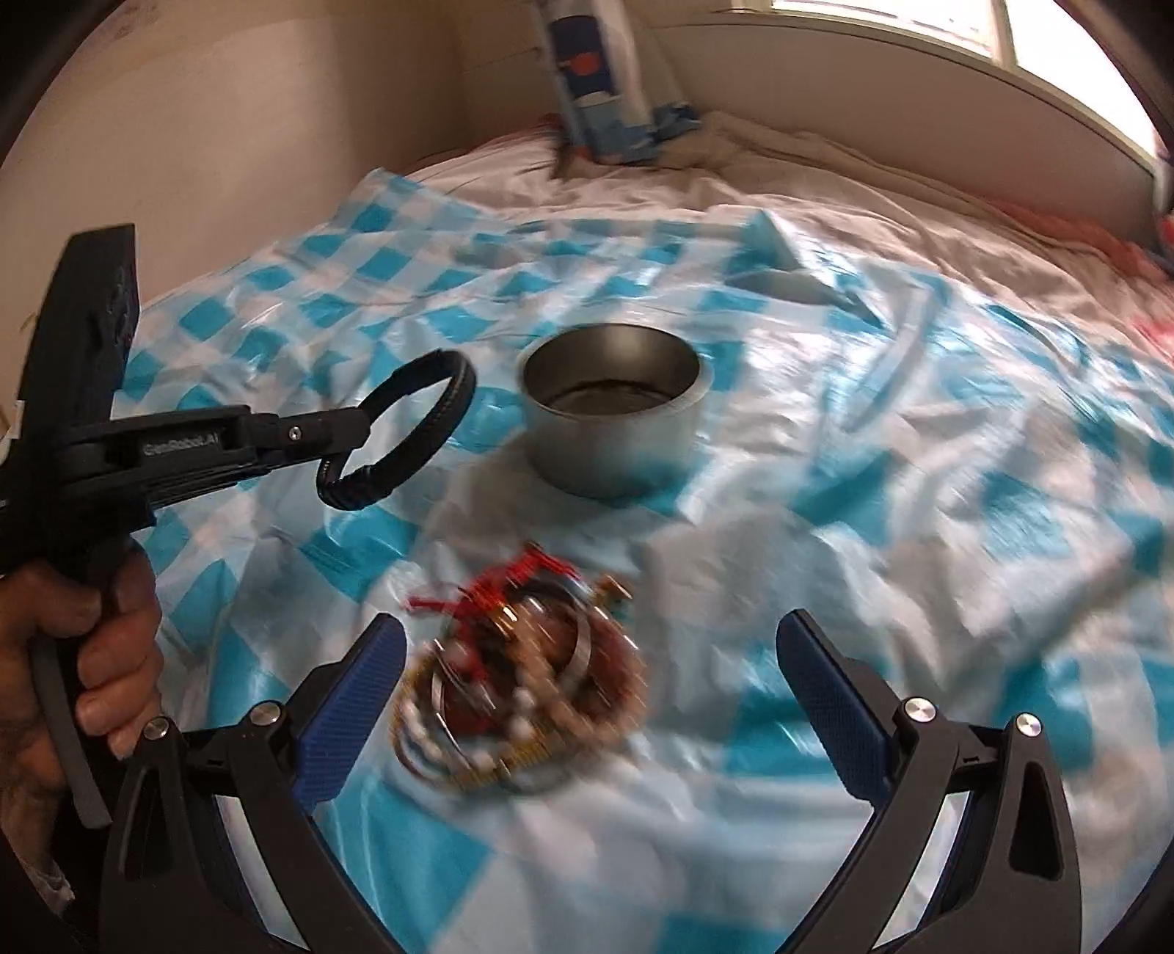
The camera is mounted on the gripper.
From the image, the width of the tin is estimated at 0.083 m.
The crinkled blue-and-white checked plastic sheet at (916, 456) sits 0.190 m from the camera.
